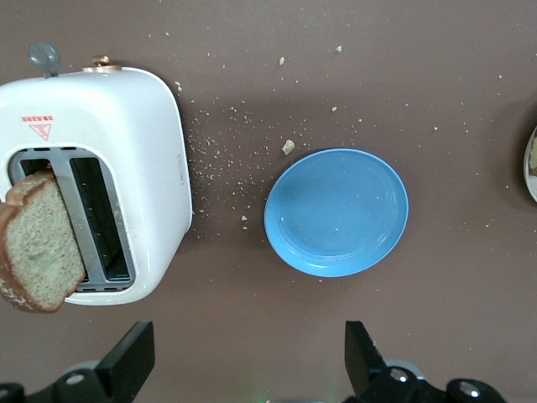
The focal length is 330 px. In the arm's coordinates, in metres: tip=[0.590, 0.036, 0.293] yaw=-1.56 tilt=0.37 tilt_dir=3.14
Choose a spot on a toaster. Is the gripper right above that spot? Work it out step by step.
Toaster: at (126, 135)
Spot straight below the gripper: (264, 152)
Gap right in the picture ~ -0.108 m
Gap up in the picture ~ 0.063 m
Picture right, in the arm's axes = (cos(yaw), sin(yaw)) = (cos(-1.56), sin(-1.56)) = (0.011, -1.000)
Picture up, in the arm's axes = (-sin(yaw), cos(yaw)) = (1.000, 0.011)
Move = gap right * picture right + gap up * picture up = -0.108 * (0.011, -1.000) + 0.063 * (1.000, 0.011) = (0.062, 0.109) m
Goal = tip + move = (0.590, 0.036) + (0.062, 0.109) = (0.652, 0.145) m
Length of the move = sqrt(0.062**2 + 0.109**2) = 0.125 m
Lined up (within 0.02 m)? 0.125 >= 0.02, so no
